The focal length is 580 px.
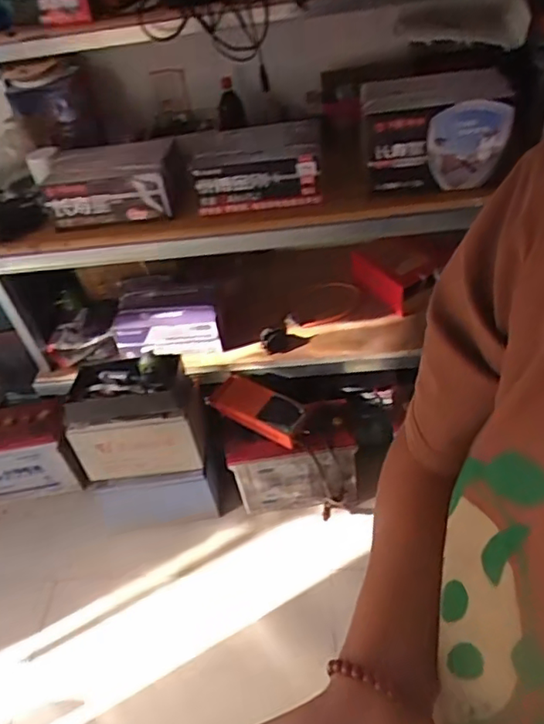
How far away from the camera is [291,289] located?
1.92 meters

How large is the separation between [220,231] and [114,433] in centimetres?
59.0

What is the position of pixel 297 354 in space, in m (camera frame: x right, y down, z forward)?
(0.073, -0.021, 1.614)

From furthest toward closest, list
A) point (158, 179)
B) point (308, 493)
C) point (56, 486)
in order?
point (56, 486), point (308, 493), point (158, 179)

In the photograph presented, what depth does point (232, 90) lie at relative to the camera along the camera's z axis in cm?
145.7

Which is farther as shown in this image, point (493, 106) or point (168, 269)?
point (168, 269)

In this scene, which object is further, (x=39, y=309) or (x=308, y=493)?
(x=39, y=309)

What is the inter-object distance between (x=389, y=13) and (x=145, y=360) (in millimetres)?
960

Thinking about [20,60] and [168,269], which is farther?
[168,269]

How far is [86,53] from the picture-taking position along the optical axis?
1.32m

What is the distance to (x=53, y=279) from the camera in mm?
1804

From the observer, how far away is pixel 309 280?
1938 mm

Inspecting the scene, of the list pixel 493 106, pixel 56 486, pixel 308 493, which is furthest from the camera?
pixel 56 486

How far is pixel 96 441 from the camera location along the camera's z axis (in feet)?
4.96

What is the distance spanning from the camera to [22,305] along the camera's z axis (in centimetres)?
179.7

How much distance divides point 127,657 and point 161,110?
1456 millimetres

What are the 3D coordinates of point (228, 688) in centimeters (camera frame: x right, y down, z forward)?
(-10.6, 79.7, 140.0)

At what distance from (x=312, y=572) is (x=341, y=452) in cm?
33.6

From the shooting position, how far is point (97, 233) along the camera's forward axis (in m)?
1.38

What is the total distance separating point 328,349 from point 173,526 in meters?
0.72

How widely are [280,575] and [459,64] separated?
129.1cm

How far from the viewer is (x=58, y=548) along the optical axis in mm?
1808

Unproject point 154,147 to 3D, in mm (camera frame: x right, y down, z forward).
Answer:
(-281, -511, 1370)
